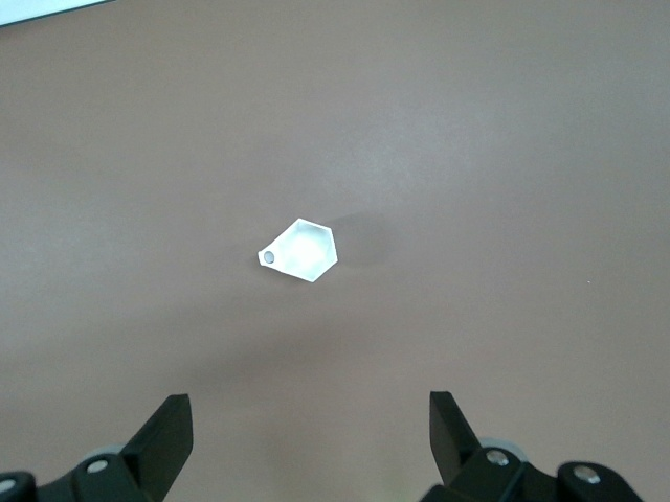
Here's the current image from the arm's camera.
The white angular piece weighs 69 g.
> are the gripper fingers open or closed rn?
open
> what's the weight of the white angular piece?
69 g
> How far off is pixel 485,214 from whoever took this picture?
around 0.631 metres
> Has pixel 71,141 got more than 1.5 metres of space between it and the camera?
no
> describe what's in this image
A small white angular item with a round spot at one corner lies on a plain greyish-brown surface, with two black gripper fingers at the bottom edge.
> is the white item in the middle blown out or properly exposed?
mostly blown out
